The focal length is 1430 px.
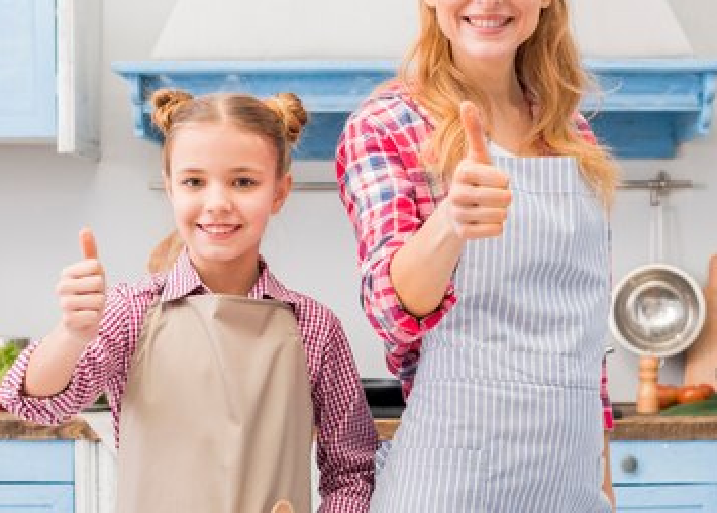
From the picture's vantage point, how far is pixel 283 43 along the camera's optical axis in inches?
136

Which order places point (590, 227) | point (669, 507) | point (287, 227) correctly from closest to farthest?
point (590, 227) < point (669, 507) < point (287, 227)

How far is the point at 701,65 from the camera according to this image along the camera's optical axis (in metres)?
3.40

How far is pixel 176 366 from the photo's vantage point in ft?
4.78

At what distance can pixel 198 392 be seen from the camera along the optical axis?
1.45 m

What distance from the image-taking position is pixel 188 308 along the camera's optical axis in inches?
58.6

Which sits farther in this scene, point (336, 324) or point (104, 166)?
point (104, 166)

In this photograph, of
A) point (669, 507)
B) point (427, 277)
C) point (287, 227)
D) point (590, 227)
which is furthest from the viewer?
point (287, 227)

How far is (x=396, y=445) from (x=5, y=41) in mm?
2356

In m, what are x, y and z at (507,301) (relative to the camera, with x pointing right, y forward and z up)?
(0.16, 1.49, -0.05)

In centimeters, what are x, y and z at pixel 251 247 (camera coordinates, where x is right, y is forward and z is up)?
(-11, 151, 1)

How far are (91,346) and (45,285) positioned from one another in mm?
2528

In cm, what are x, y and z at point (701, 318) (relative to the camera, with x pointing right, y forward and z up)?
(91, 375, -16)

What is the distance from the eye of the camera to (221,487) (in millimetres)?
1427

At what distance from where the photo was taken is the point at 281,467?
1.45 meters

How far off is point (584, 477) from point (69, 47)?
7.75ft

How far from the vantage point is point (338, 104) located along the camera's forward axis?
11.2ft

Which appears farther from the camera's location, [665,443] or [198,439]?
[665,443]

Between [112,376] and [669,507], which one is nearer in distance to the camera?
[112,376]

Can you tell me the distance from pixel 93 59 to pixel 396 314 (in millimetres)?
2620

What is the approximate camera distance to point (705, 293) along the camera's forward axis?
12.6 ft

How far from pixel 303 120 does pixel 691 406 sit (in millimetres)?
2043

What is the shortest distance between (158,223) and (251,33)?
2.24 feet
